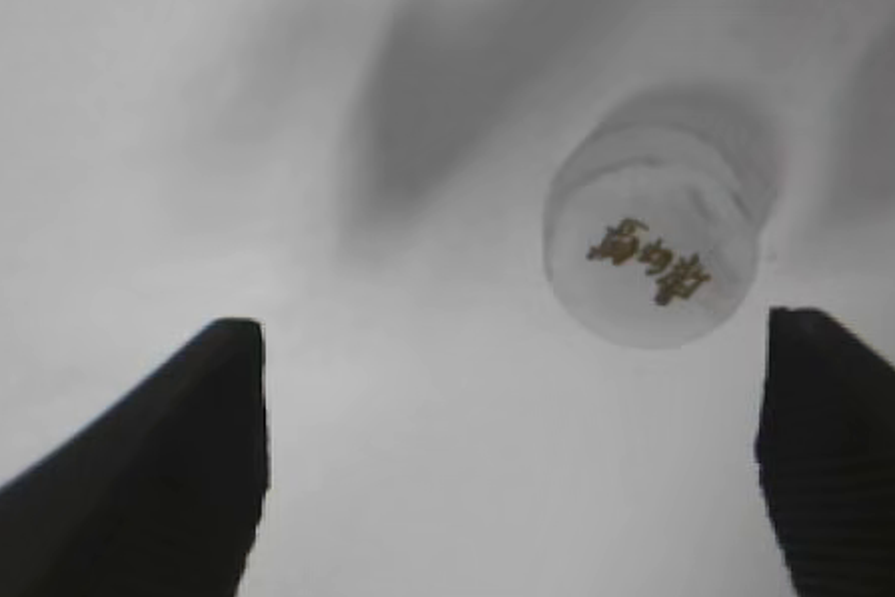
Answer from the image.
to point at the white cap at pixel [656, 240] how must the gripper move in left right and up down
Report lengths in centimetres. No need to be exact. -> right 2, then up 2
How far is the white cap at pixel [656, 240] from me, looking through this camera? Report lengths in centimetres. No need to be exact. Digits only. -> 12
